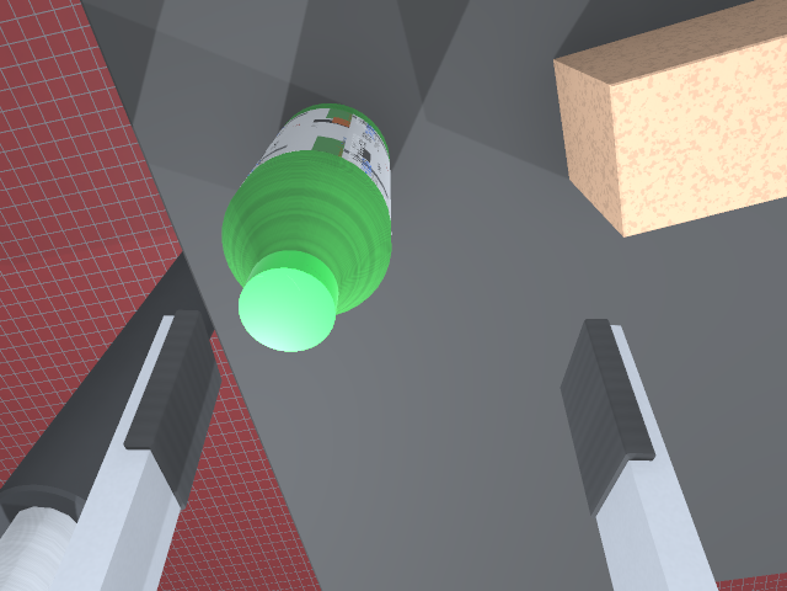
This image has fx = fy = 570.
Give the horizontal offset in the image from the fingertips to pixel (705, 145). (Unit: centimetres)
right by 12.7

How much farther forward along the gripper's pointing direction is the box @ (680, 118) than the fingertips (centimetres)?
13.3

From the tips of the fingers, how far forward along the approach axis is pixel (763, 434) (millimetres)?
154

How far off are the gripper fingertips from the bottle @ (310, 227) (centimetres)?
7.8

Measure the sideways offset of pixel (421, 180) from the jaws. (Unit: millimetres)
right by 14

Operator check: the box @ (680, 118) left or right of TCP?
right

